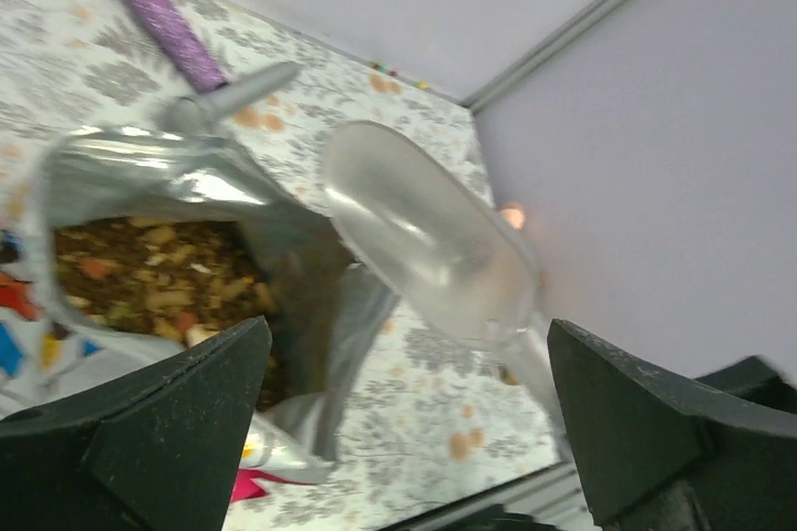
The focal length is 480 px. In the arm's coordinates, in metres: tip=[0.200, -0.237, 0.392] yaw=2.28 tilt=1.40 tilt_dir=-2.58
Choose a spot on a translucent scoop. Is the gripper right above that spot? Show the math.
Translucent scoop: at (442, 249)
Going straight down, the gripper lands at: (117, 444)
Offset right in the picture ≈ 0.034 m
Offset up in the picture ≈ 0.049 m
Picture right, in the arm's axes = (cos(yaw), sin(yaw)) = (cos(2.28), sin(2.28)) = (-0.651, 0.759)
Picture up, in the arm's axes = (-sin(yaw), cos(yaw)) = (-0.759, -0.651)
Move = offset right × picture right + offset up × picture up = 0.034 × (-0.651, 0.759) + 0.049 × (-0.759, -0.651) = (-0.059, -0.006) m
Goal = tip + move = (0.200, -0.237) + (-0.059, -0.006) = (0.141, -0.243) m
Distance to move = √((-0.059)² + (-0.006)²) = 0.059 m
Lined up (within 0.02 m)? 0.059 ≥ 0.02, so no
